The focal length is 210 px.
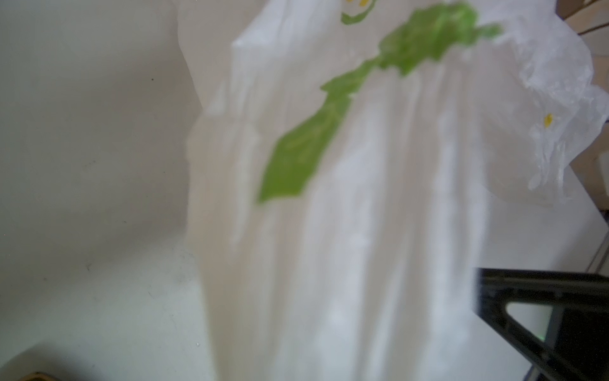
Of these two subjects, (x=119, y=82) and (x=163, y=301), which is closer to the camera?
(x=163, y=301)

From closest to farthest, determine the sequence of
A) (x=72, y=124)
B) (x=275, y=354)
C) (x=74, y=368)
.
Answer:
(x=275, y=354) < (x=74, y=368) < (x=72, y=124)

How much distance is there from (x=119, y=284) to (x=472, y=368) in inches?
15.49

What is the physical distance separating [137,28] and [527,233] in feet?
1.841

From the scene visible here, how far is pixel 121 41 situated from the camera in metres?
0.224

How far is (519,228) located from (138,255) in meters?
0.474

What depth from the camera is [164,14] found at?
23.9cm

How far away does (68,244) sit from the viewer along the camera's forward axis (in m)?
0.180

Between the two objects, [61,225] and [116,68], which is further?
[116,68]

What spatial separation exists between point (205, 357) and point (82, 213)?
0.162 m

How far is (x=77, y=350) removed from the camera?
169 millimetres

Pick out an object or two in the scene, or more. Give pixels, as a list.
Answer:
- bag (329, 231)

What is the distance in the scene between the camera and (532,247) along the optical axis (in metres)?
0.313

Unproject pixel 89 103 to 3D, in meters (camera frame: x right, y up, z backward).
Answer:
(-0.208, 0.079, -0.205)

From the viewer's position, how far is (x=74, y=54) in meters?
0.210

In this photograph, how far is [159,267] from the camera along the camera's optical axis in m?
0.194

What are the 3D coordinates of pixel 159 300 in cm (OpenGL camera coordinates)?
(-12.9, -9.1, -18.9)

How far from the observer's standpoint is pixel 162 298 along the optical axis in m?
0.190
